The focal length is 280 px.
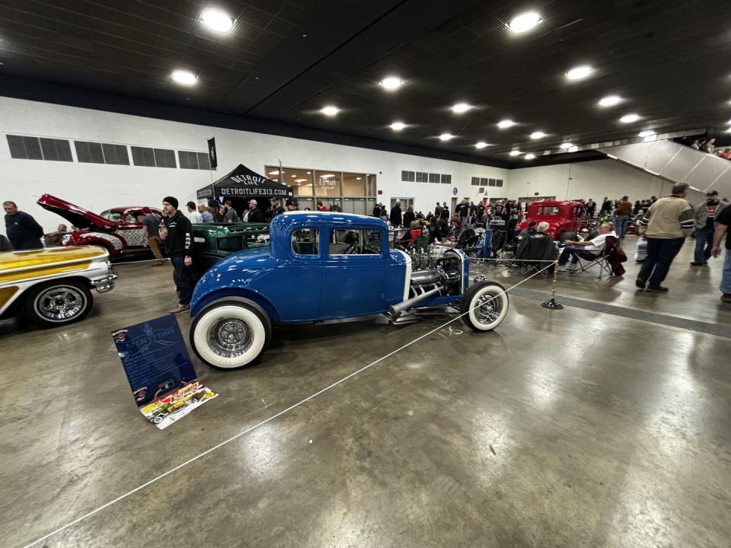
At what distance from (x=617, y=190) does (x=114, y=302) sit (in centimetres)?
3000

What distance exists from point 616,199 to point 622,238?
12.0 meters

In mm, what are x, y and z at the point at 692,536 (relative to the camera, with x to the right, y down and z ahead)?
(1697, 1365, 1432)

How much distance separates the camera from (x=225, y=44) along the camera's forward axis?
6.03 metres

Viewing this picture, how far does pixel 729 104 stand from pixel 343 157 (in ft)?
52.1

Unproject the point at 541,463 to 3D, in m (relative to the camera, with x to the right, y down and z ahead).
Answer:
(1.20, 1.29, 1.87)

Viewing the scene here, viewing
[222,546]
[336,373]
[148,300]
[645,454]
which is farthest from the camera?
[148,300]

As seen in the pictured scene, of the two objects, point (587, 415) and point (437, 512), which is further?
point (587, 415)

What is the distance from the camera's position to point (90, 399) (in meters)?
2.58

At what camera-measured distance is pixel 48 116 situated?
8086mm

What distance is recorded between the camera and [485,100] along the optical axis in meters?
9.87

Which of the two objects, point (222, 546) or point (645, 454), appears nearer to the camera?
point (222, 546)

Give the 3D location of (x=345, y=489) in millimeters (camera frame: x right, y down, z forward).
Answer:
(-125, 1335, 1713)

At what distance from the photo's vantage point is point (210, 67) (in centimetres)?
709

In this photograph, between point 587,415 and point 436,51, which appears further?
point 436,51

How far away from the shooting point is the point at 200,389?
2627mm

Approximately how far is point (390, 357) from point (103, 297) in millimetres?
6020

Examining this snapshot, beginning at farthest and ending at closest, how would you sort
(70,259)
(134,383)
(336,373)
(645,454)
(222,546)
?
1. (70,259)
2. (336,373)
3. (134,383)
4. (645,454)
5. (222,546)

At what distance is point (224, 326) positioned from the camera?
303 cm

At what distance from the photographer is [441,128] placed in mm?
13656

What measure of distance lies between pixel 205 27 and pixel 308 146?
798cm

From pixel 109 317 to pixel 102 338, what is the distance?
3.03 ft

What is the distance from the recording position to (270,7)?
4.90 metres
